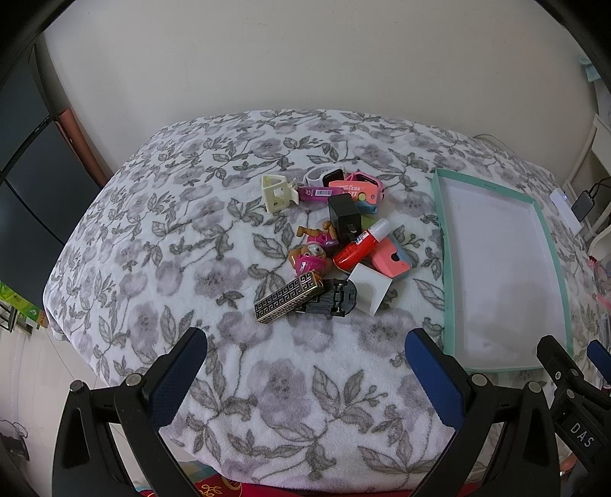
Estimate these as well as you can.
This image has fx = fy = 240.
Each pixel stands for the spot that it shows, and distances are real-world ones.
The Euclidean distance from the point at [139, 221] to the point at [169, 287] measures 19.6 centimeters.
In the depth comparison of the point at [139, 221] and the point at [407, 401], the closer one is the point at [407, 401].
The point at [169, 287] has a depth from the camera of 28.8 centimeters.
In camera coordinates, the point at [369, 384] has a depth of 20.6 centimeters.
The real-world distance between the point at [407, 401] and the point at [224, 152] is approximately 53.2 centimeters.
The z-distance from the camera to the point at [155, 292] is 28.6 centimeters.
The point at [224, 152] lies at roughly 44.5 centimeters from the camera.
